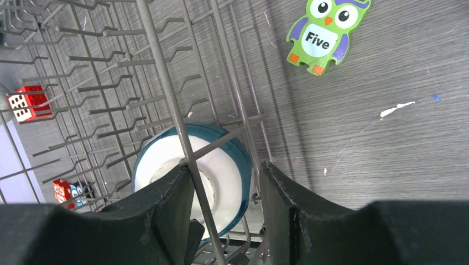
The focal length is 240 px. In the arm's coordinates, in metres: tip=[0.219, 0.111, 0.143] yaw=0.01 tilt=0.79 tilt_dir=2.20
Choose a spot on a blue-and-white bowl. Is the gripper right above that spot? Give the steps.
Blue-and-white bowl: pixel (225, 165)
Spot straight below the gripper: (290, 124)
Offset right in the image ~ -0.015 m
Offset up in the image ~ -0.011 m
Image right, in the arm's axes = (cos(yaw), sin(yaw)) = (cos(0.01), sin(0.01)) = (1.000, 0.010)
Image up, in the arm's axes = (-sin(yaw), cos(yaw)) = (-0.010, 1.000)
Move = offset right * image right + offset up * image up = -0.015 * (1.000, 0.010) + (-0.011) * (-0.010, 1.000) = (-0.015, -0.011) m
Goal = tip + move = (0.219, 0.111) + (-0.015, -0.011) = (0.204, 0.100) m
Distance to move = sqrt((-0.015)**2 + (-0.011)**2) = 0.019 m
Lined up (within 0.02 m)? 0.019 < 0.02, so yes
